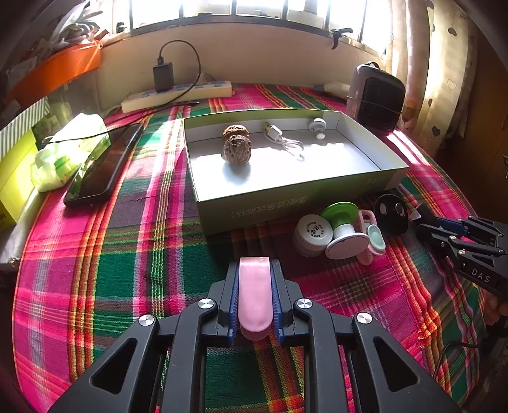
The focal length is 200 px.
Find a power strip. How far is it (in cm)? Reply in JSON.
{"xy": [214, 89], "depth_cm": 35.0}
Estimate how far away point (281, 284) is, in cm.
9.2
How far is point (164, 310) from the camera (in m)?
0.107
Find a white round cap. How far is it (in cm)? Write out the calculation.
Position in the image: (313, 234)
Edges: (296, 224), (326, 246)
Apparent span = √((326 - 296)² + (246 - 224)²) = 37 px
Actual span ≈ 2.6 cm
Distance = focal length · actual span / apparent span = 200 · 2.6 / 37 = 14.1 cm
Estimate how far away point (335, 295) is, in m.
0.121
